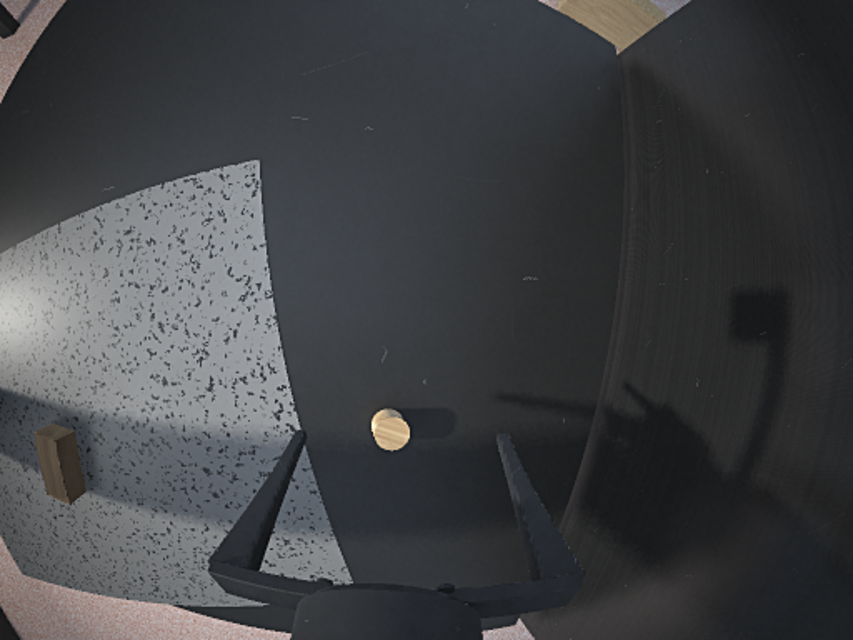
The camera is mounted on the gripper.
If the end effector wanted to touch the block near column 69, row 462, how should it shift along each of its own axes? I need it in inches.
Answer: left by 11.5 inches, down by 2.2 inches, back by 0.9 inches
Find the depth of the cylinder near column 390, row 429. I need it in inches.
Answer: approx. 9.0 inches
Move the end effector until it points at the spot at column 217, row 102 — how far in each direction, sideways and vertical? I need it in inches.
Answer: left by 6.2 inches, up by 8.2 inches
Determine the vertical component, in the gripper camera image, of the spot at column 400, row 279's offset from the gripper's pointing line. I need it in inches.
Answer: up by 2.1 inches
The cylinder near column 390, row 429, left or right of the fingertips, and how much? I need it in inches.
Answer: left by 0.4 inches
the spot at column 282, row 379 less than 2 inches from the end effector fingertips
Answer: no
